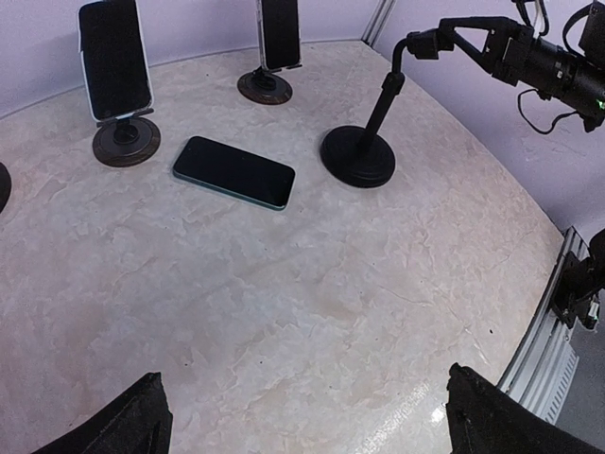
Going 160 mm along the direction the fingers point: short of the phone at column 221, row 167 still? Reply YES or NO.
YES
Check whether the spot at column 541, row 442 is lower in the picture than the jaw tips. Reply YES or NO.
YES
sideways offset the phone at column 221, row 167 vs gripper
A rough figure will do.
100 mm to the left
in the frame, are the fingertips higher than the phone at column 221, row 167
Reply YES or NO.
NO
